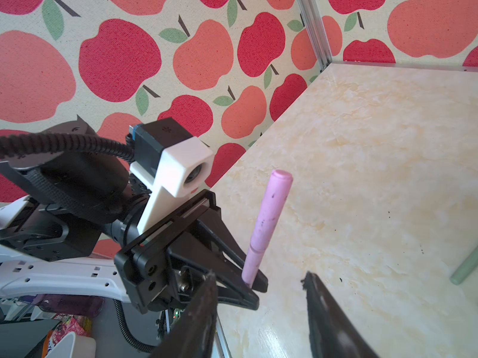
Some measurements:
The pink pen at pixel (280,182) lies roughly 1.9 in from the fingertips.
